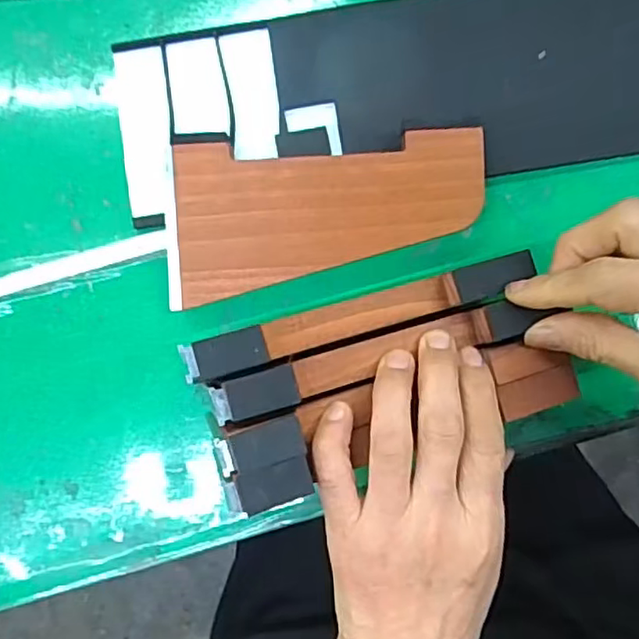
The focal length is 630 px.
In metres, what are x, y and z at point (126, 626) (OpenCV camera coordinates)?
(-0.300, 0.478, 0.974)

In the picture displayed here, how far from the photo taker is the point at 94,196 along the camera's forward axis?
0.325 m

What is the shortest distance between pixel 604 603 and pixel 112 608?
814mm

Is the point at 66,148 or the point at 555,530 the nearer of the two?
the point at 66,148

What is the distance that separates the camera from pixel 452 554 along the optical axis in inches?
9.13

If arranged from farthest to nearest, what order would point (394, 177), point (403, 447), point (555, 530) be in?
1. point (555, 530)
2. point (394, 177)
3. point (403, 447)

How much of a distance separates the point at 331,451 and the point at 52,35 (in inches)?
10.44

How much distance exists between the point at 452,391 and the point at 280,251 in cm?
11.1

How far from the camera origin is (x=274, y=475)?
23.2 centimetres

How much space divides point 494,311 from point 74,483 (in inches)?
8.71

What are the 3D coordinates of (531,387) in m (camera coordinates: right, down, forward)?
(0.089, 0.028, 0.262)

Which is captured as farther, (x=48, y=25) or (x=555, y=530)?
(x=555, y=530)

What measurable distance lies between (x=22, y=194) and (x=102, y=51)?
87 millimetres

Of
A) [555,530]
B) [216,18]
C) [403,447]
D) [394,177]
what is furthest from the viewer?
[555,530]

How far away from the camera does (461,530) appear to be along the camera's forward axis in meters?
0.234

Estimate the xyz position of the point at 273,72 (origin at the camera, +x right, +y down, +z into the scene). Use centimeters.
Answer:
(-2.4, -12.7, 32.2)

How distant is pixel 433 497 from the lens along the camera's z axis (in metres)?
0.234

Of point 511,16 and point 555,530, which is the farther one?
point 555,530

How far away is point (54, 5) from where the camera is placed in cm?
33.2

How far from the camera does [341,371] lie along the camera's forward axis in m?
0.256

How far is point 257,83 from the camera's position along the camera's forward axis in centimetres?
32.2

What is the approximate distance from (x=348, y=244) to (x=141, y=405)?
0.132 metres

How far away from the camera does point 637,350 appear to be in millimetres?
231
